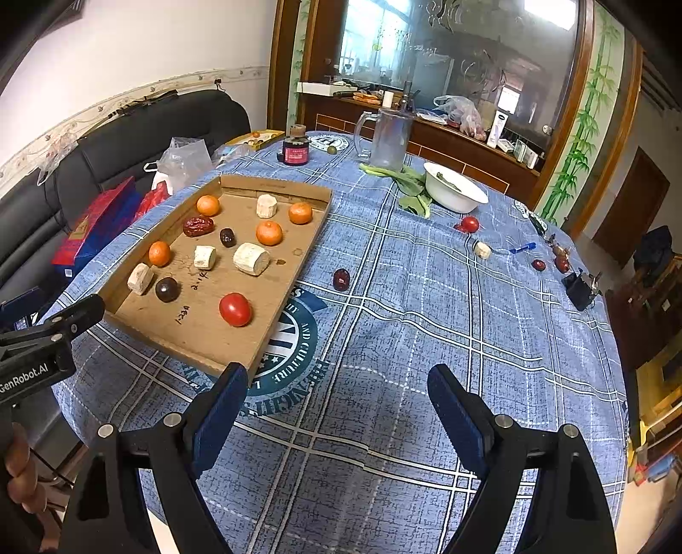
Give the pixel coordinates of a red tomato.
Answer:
[235,310]

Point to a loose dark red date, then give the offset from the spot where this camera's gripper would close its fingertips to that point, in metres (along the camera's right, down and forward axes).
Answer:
(341, 278), offset (0.004, -0.054, 0.161)

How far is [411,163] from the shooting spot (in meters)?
0.610

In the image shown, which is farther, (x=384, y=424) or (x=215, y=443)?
(x=384, y=424)

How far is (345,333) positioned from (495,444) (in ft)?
0.658

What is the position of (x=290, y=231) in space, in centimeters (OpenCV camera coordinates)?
(-6.5, -8.6, 35.2)

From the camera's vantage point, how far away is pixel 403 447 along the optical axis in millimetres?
188

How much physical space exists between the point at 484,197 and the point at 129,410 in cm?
65.0

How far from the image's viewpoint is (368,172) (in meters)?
0.527

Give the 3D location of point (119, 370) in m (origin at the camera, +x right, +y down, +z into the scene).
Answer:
(-0.214, 0.075, 0.182)

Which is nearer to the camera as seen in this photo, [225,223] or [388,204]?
[225,223]

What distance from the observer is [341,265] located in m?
0.324

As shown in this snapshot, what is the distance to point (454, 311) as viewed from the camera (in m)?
0.299

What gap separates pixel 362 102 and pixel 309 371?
45.62 inches

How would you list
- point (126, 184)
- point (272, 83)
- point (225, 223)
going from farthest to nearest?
point (272, 83)
point (126, 184)
point (225, 223)

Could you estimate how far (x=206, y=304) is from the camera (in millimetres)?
254

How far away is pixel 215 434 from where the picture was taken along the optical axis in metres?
0.071

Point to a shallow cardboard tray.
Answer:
[316, 213]

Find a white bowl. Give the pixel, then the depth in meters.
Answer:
[455, 194], 0.427 meters

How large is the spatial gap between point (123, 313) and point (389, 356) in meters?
0.302

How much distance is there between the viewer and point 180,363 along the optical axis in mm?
210

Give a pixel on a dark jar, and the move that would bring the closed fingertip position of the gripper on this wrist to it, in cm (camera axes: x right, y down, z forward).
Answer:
[295, 150], offset (-8.9, -33.9, 36.1)

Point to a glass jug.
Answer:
(390, 139)
